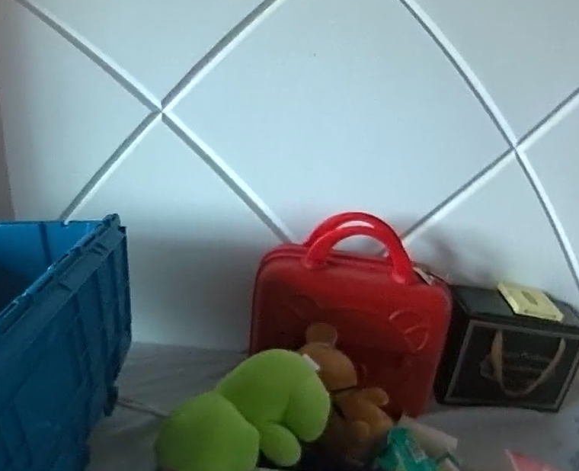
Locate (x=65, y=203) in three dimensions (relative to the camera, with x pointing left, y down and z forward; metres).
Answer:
(0.385, -0.067, 0.761)

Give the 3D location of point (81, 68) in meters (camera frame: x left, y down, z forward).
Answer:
(0.316, -0.290, 0.688)

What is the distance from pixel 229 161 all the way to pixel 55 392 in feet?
1.541

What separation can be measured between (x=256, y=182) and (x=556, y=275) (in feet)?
1.949

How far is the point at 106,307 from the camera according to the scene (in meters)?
0.521

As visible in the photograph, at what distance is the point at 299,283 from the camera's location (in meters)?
0.645

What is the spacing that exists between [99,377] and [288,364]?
0.220 metres

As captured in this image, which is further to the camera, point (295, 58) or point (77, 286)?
point (295, 58)

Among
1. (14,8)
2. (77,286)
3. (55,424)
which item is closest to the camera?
(55,424)

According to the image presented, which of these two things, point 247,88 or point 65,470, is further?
point 247,88

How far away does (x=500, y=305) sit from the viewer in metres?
0.746

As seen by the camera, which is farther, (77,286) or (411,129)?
(411,129)

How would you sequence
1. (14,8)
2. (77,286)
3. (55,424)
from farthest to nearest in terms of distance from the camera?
(14,8) > (77,286) > (55,424)

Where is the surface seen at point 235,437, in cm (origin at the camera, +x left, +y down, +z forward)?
(4.9, 20.3, 44.1)

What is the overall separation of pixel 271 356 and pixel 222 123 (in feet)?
1.256

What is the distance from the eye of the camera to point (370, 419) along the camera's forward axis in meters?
0.541

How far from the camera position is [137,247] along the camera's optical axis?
0.790 metres

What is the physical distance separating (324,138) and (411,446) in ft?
1.519

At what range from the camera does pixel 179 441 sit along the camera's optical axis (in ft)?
1.446

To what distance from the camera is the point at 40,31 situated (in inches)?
25.97

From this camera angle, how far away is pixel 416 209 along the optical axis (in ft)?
2.545

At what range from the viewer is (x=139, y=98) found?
709 millimetres

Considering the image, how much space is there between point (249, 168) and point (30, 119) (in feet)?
1.260
